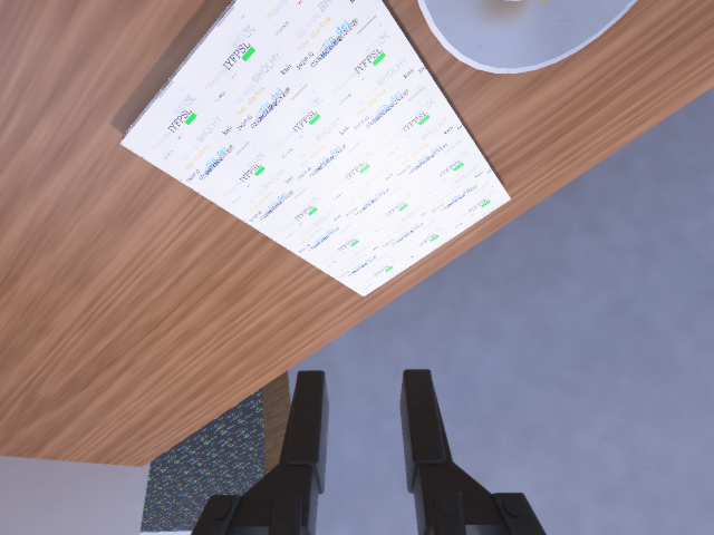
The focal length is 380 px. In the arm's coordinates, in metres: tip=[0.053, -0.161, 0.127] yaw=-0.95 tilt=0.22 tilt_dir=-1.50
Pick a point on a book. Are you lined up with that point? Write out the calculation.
Book: pixel (320, 136)
Where the gripper would land: (306, 127)
Offset right in the image ≈ 0.009 m
Offset up in the image ≈ -0.006 m
Image right, in the arm's axes = (cos(yaw), sin(yaw)) = (cos(-0.95), sin(-0.95)) = (0.582, -0.813)
Image up, in the arm's axes = (-sin(yaw), cos(yaw)) = (0.813, 0.582)
Move = offset right * image right + offset up * image up = 0.009 * (0.582, -0.813) + (-0.006) * (0.813, 0.582) = (0.000, -0.011) m
Goal = tip + move = (0.053, -0.161) + (0.000, -0.011) = (0.053, -0.172) m
Distance to move = sqrt(0.000^2 + (-0.011)^2) = 0.011 m
Lined up (within 0.02 m)? 0.011 < 0.02, so yes
